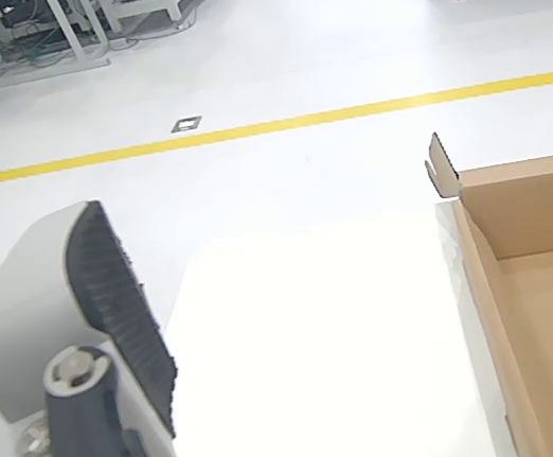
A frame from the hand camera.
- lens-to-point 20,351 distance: 0.09 m
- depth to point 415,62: 2.30 m
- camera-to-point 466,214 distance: 0.35 m
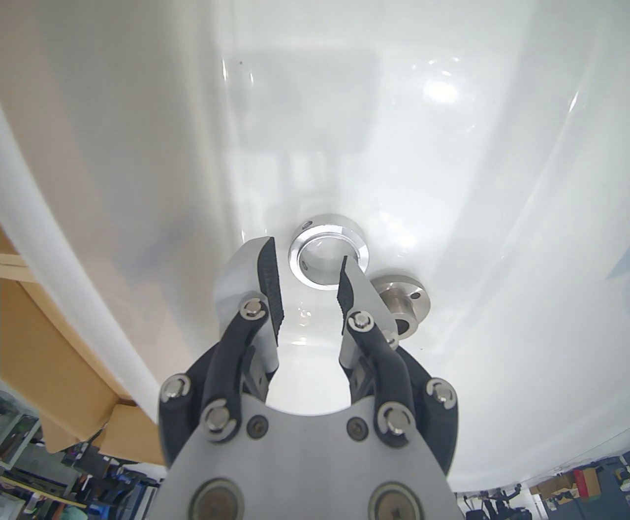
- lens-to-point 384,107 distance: 0.11 m
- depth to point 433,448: 0.06 m
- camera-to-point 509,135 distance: 0.11 m
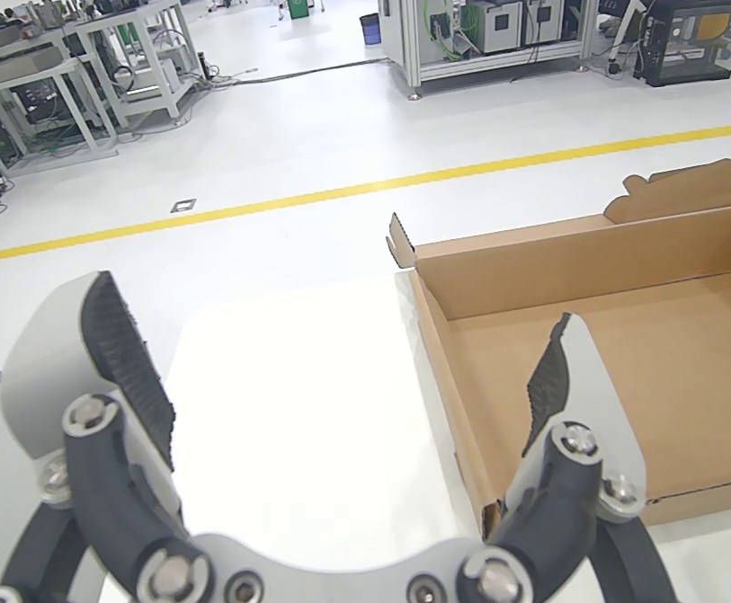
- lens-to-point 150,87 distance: 3.32 m
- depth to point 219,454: 0.34 m
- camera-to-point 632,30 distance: 2.71 m
